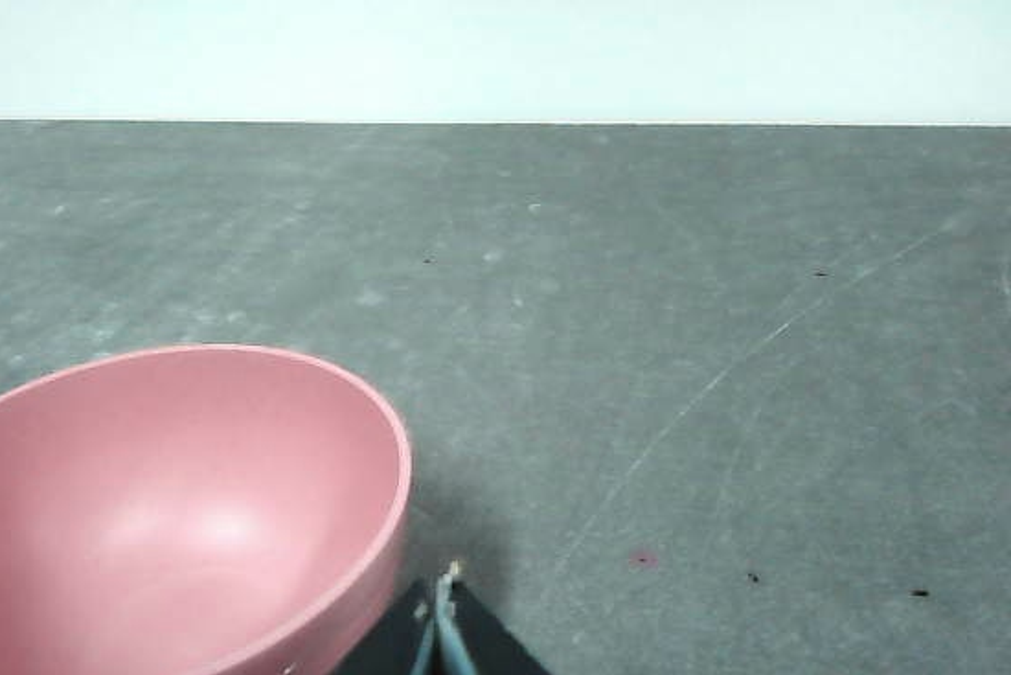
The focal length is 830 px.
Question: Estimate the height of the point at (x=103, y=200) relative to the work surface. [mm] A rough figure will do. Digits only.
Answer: 0

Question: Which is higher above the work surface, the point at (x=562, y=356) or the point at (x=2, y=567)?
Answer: point at (x=2, y=567)

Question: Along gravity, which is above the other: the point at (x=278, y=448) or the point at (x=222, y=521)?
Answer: point at (x=278, y=448)

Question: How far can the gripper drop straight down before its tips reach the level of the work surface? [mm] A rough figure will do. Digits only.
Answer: 115

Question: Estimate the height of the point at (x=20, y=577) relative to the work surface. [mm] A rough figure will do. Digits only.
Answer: 41

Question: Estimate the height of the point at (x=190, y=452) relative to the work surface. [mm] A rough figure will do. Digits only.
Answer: 50

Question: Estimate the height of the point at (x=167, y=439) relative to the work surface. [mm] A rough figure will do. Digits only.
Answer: 55

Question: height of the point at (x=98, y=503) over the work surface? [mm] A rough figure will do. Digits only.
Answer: 44

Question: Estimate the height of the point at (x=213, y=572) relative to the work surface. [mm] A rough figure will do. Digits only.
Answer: 20

